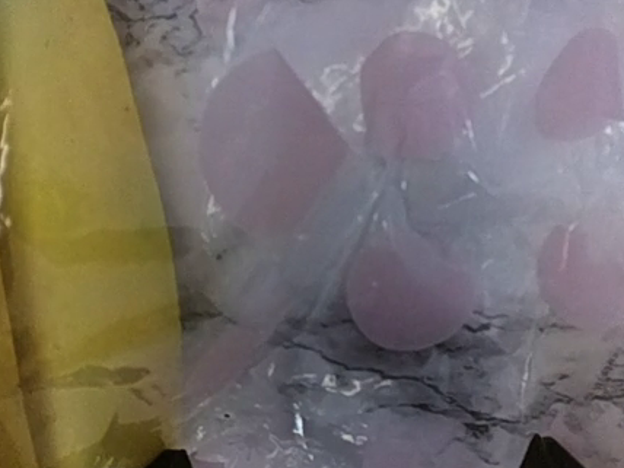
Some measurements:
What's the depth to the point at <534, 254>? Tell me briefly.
In this image, the depth of the point at <534, 254> is roughly 97 mm.

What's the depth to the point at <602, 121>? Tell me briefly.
In this image, the depth of the point at <602, 121> is roughly 91 mm.

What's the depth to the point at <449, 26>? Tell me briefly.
In this image, the depth of the point at <449, 26> is roughly 93 mm.

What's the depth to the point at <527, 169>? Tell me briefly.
In this image, the depth of the point at <527, 169> is roughly 95 mm.

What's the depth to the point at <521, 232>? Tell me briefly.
In this image, the depth of the point at <521, 232> is roughly 97 mm.

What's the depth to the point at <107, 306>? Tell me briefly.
In this image, the depth of the point at <107, 306> is roughly 82 mm.

